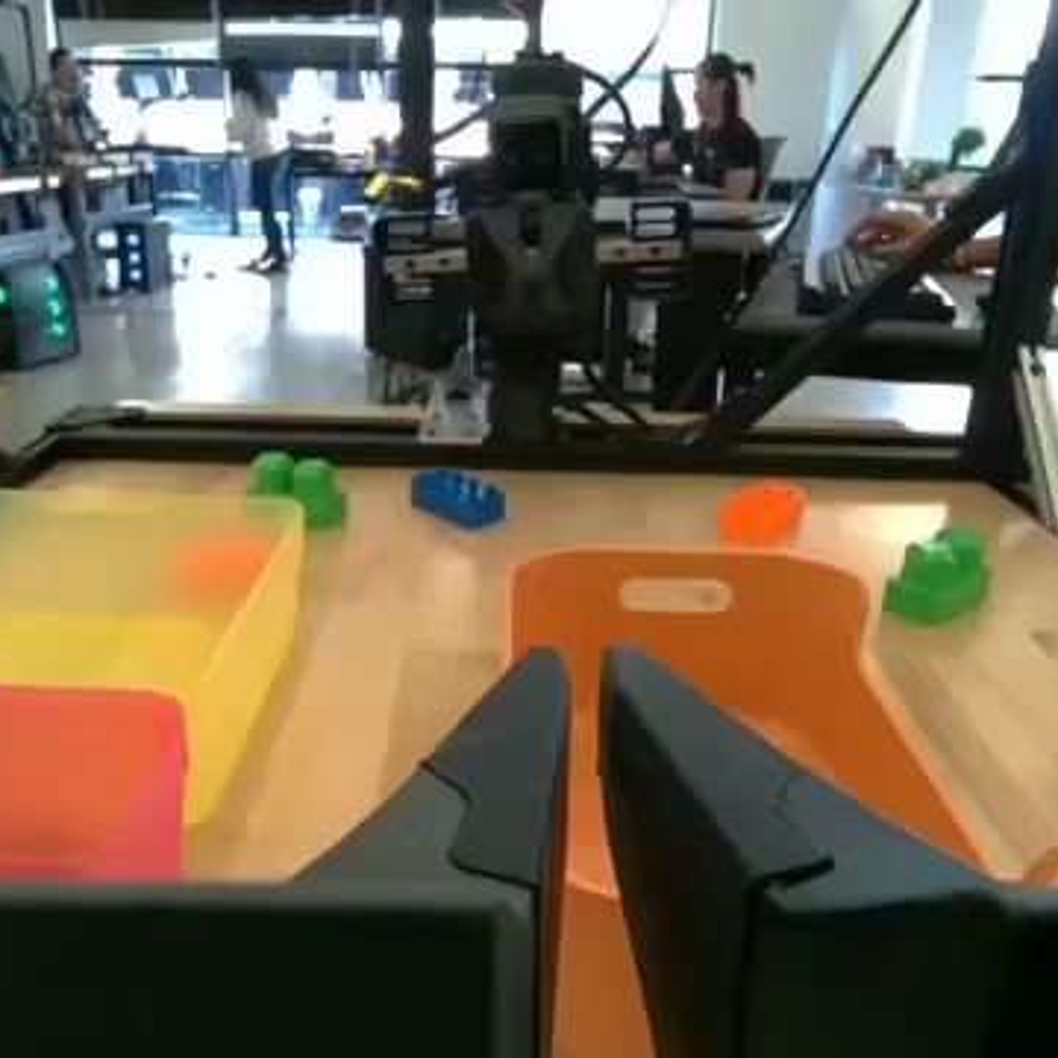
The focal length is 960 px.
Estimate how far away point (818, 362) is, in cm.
70.4
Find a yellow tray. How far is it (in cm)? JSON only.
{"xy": [42, 589], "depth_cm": 49.7}
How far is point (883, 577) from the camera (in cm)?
57.1
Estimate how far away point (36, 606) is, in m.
0.499
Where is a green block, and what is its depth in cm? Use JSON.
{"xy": [941, 583], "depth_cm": 51.0}
